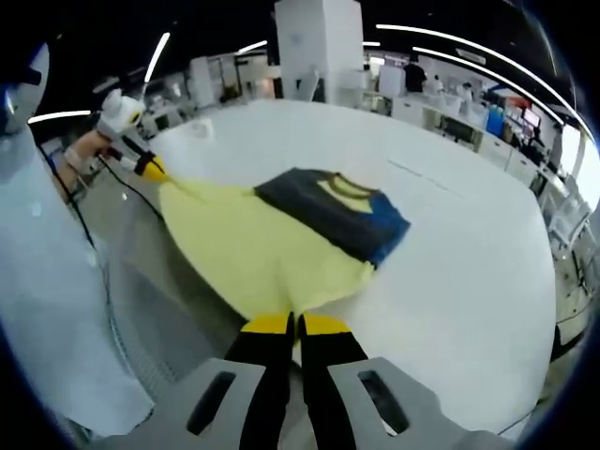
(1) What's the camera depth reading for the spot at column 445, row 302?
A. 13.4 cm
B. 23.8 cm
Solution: B. 23.8 cm
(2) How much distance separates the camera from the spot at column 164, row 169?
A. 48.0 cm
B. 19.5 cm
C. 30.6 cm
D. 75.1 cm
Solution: C. 30.6 cm
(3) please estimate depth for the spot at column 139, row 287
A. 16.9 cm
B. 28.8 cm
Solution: B. 28.8 cm
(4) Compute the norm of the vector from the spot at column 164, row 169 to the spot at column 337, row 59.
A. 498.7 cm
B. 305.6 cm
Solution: B. 305.6 cm
